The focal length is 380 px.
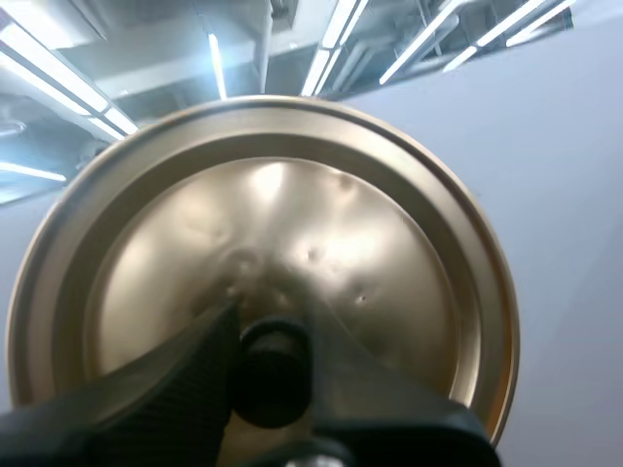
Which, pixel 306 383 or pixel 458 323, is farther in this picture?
pixel 458 323

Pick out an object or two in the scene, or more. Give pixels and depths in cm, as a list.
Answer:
- round golden metal lid (293, 224): 14.4 cm

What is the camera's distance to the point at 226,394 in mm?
112

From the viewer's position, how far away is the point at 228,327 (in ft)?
0.378

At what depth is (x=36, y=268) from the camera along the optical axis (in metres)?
0.131

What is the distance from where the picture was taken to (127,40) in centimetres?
250.5

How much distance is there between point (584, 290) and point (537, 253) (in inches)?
3.87

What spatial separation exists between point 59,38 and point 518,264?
2.739 m

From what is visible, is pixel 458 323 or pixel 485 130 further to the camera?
pixel 485 130

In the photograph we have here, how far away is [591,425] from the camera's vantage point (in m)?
0.550

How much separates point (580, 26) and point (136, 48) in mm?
2894

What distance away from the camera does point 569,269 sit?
0.539 metres

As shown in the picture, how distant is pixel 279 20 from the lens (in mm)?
3056

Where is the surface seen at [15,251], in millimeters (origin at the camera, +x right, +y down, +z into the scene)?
(-317, 20, 391)

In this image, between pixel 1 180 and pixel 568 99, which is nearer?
pixel 568 99

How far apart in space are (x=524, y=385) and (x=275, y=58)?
3.671 meters

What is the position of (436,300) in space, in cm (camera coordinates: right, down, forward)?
(4.6, 2.6, 14.7)

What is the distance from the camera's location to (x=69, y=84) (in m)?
2.377
